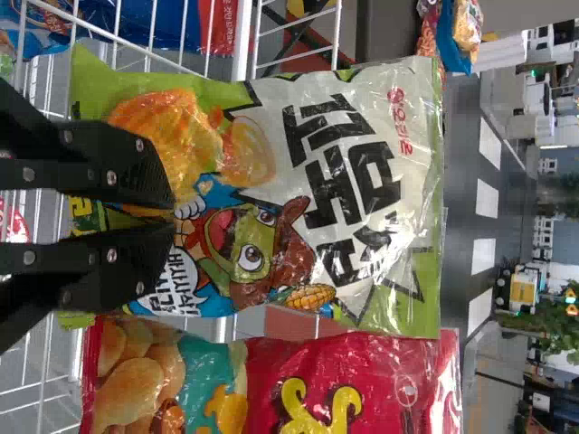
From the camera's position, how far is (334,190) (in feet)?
0.617

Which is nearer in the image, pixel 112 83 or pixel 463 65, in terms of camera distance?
pixel 112 83

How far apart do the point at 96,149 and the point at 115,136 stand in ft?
0.034

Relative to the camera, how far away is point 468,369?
4863mm

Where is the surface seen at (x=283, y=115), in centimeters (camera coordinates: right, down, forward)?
(-0.5, -5.4, 19.4)

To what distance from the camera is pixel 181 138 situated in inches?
7.39

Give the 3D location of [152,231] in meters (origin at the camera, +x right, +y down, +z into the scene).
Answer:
(-0.062, 0.008, 0.157)

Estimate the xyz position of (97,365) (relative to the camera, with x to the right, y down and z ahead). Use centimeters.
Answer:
(-11.5, 8.9, 20.8)

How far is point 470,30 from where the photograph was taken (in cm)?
114.4

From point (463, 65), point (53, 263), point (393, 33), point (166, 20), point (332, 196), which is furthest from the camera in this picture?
point (463, 65)

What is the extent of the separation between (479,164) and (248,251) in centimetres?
585.3

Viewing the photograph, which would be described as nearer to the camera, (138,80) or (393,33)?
(138,80)

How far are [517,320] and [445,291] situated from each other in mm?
3311

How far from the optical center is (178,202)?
0.184 meters

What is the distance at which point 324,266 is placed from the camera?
186 millimetres

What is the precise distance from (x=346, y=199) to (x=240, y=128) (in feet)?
0.226

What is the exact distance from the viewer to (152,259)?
6.09 inches

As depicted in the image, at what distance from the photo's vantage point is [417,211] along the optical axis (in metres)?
0.197

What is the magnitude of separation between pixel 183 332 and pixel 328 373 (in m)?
0.096

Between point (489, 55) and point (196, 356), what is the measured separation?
237.0cm

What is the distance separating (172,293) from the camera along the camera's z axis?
0.614 feet

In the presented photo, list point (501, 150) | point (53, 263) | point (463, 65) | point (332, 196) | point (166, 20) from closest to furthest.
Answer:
point (53, 263) → point (332, 196) → point (166, 20) → point (463, 65) → point (501, 150)

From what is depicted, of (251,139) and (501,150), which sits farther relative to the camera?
(501,150)
